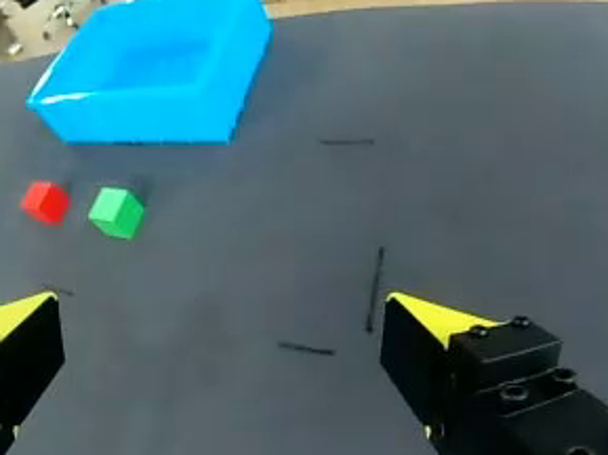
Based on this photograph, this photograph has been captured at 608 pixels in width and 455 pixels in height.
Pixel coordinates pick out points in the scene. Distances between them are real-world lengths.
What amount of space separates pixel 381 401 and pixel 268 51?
1.144 ft

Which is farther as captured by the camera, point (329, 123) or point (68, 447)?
point (329, 123)

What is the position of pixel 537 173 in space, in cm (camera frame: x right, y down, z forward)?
(16.8, -3.1, 28.6)

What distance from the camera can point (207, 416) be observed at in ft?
0.866

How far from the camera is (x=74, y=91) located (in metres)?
0.437

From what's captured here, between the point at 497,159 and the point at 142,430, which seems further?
the point at 497,159

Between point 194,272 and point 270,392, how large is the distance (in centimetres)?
11.0

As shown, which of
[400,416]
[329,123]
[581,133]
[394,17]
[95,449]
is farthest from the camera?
[394,17]

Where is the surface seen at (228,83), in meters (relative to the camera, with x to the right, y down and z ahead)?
(-0.064, -0.124, 0.366)

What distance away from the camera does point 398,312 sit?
114 mm

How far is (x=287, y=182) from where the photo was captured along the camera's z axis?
0.343 metres

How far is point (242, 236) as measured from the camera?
32.9 centimetres

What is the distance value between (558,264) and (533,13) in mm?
259

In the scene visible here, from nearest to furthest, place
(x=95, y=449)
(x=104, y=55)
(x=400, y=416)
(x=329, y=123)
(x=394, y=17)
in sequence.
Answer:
(x=400, y=416) < (x=95, y=449) < (x=329, y=123) < (x=394, y=17) < (x=104, y=55)

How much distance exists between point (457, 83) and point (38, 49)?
2808mm

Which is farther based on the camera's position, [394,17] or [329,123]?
[394,17]

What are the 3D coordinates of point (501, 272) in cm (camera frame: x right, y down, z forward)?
(12.5, 3.2, 26.2)

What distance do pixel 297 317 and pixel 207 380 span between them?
0.072 m

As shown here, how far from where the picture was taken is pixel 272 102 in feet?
1.292

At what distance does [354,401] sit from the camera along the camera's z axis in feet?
0.816

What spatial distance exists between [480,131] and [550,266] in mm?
119

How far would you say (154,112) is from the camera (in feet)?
1.177

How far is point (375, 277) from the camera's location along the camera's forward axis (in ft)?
0.938
